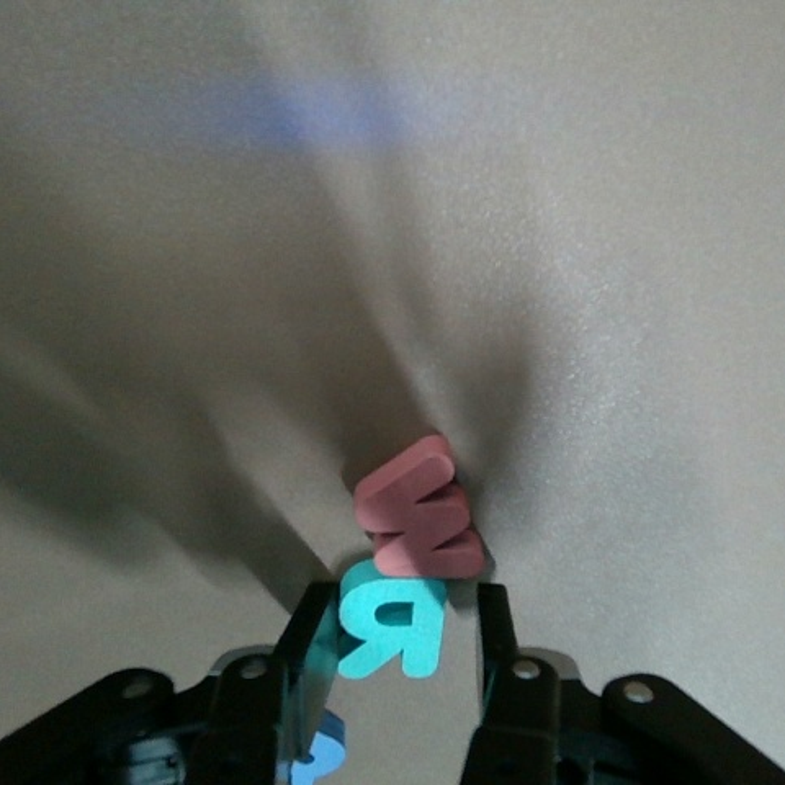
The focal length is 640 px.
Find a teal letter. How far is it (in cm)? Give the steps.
Location: (394, 614)
Edge pixels: (340, 618), (443, 620)
Span in the image = sqrt((443 - 340)**2 + (620 - 618)**2) = 103 px
Physical span ~ 2.5 cm
Distance = focal length * physical span / span in the image = 640 * 2.5 / 103 = 15.5 cm
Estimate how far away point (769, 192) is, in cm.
11.9
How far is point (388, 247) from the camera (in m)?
0.117
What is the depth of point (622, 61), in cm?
10.6
